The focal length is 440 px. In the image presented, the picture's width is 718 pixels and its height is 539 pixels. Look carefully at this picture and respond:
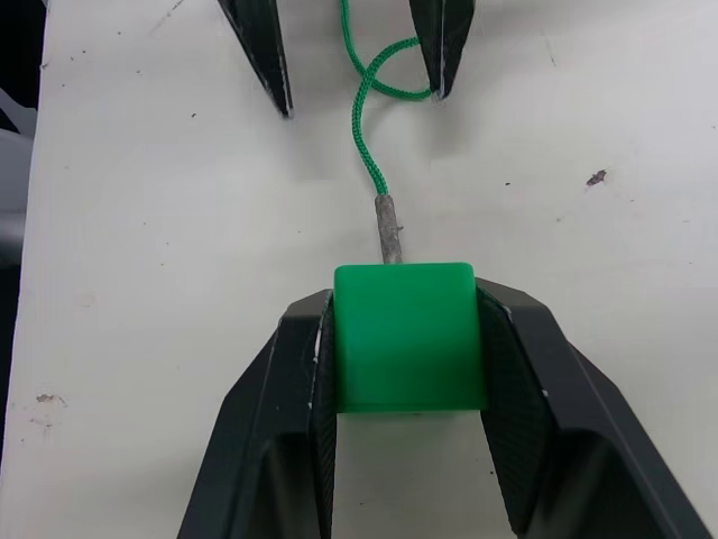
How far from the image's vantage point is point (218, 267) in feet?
0.380

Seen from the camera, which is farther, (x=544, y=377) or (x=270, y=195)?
(x=270, y=195)

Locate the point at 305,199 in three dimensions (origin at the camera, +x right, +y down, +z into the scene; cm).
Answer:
(-1.5, -1.9, 12.2)

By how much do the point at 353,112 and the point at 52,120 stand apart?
9.6 centimetres

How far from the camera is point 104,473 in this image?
3.88 inches

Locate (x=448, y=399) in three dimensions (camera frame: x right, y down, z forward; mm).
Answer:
(16, 23, 77)

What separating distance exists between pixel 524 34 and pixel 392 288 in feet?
0.365

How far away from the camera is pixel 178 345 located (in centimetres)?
10.9

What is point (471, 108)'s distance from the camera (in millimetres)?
133

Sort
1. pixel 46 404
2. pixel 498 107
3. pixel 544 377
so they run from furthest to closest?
1. pixel 498 107
2. pixel 46 404
3. pixel 544 377

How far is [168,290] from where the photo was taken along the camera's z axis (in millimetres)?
114

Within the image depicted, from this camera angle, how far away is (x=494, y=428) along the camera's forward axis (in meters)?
0.077

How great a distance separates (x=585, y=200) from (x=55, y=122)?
0.162 m

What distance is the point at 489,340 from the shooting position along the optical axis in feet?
0.256

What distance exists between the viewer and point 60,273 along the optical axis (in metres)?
0.117

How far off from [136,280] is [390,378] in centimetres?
7.7

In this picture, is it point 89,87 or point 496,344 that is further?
point 89,87

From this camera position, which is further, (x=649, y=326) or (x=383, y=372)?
(x=649, y=326)

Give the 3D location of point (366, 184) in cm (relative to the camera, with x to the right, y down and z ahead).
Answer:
(0.2, -2.3, 12.4)

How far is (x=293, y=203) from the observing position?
122mm

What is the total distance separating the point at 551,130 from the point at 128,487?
0.477ft

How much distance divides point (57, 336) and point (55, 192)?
4.4 centimetres

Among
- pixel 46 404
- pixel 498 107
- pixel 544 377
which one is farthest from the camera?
pixel 498 107
